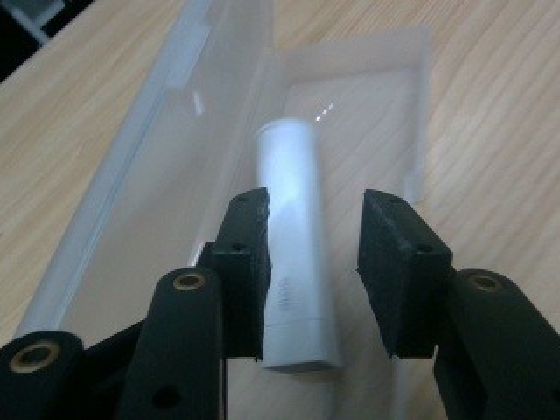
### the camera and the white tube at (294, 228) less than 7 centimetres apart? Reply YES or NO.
NO

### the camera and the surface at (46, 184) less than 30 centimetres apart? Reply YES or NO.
YES

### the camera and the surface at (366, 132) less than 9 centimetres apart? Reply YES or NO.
NO

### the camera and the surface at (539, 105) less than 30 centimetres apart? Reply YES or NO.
YES

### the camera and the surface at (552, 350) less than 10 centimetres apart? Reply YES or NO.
YES

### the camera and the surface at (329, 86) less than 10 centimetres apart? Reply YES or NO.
NO

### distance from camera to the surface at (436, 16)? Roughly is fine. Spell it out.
eighteen centimetres

